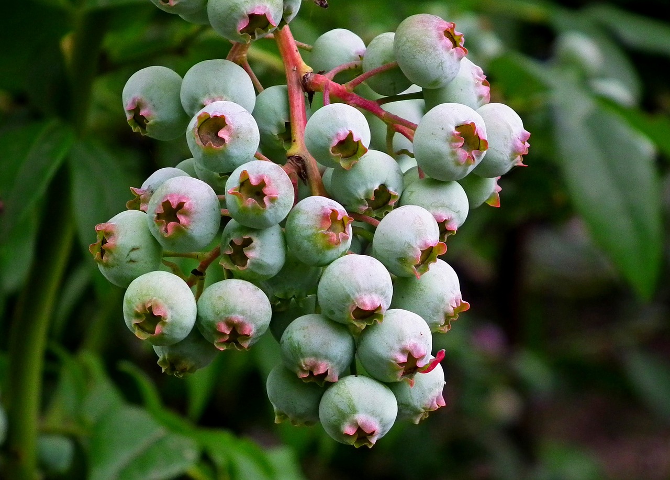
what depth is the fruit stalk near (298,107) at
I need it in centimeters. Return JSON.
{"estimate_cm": 14.1}
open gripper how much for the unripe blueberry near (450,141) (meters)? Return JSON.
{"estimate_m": 0.010}
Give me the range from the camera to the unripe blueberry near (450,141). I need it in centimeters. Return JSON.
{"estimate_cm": 13.7}
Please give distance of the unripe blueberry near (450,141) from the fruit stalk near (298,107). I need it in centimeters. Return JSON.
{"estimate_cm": 2.1}
